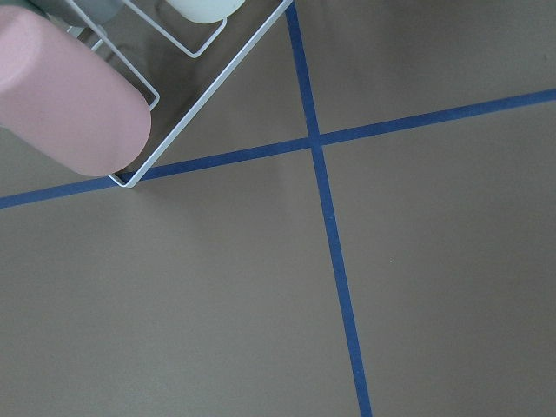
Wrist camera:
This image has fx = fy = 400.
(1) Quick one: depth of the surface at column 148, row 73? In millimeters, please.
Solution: 357 mm, roughly.
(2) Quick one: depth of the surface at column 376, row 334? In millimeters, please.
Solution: 348 mm, roughly.
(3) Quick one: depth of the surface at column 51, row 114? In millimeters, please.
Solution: 224 mm, roughly.
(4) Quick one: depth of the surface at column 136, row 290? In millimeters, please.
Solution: 359 mm, roughly.
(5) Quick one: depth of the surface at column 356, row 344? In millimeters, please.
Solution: 349 mm, roughly.
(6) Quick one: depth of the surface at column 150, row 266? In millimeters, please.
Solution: 359 mm, roughly.
